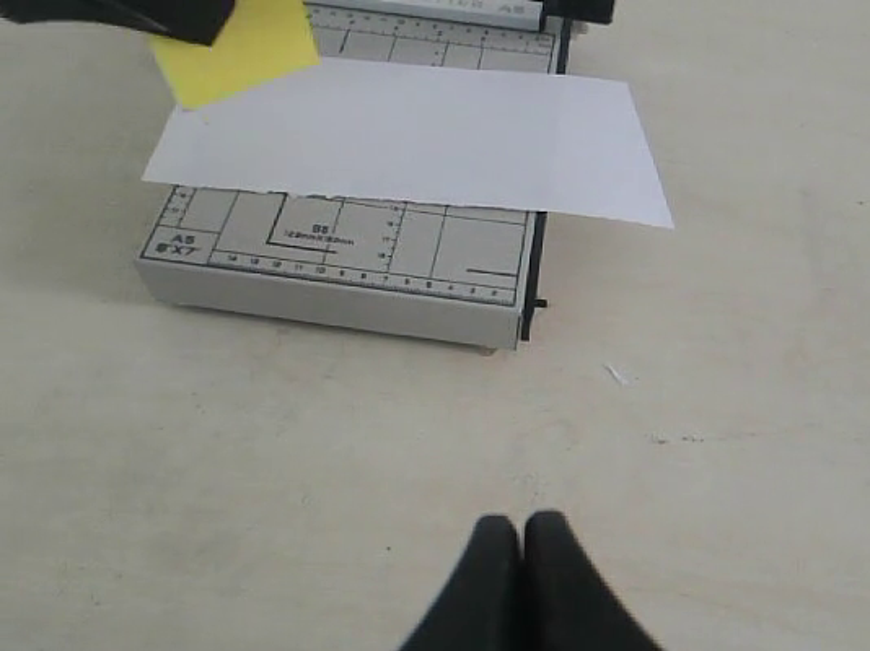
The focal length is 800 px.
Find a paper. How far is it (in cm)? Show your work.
Pixel: (349, 129)
Edge pixels: (173, 113), (651, 154)
Size in the image = √((651 - 173)² + (154 - 113)²) = 480 px
Actual size ≈ 25.1 cm
Depth = focal length × actual size / size in the image = 800 × 25.1 / 480 = 41.8 cm
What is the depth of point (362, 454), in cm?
36.0
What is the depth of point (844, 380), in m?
0.395
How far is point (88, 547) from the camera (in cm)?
33.1
